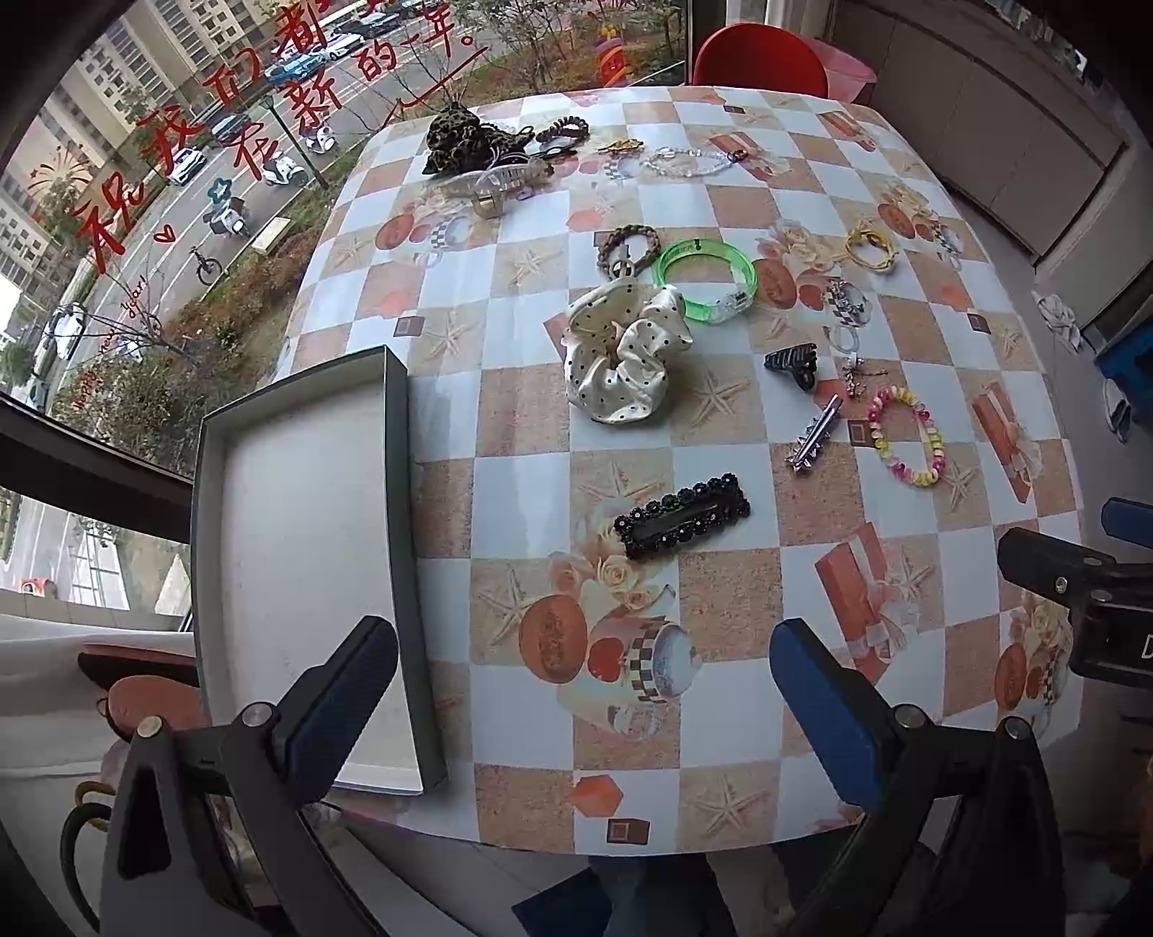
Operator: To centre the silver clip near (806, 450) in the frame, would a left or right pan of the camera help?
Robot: right
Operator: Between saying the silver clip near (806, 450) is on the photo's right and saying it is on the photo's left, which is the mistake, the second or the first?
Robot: the second
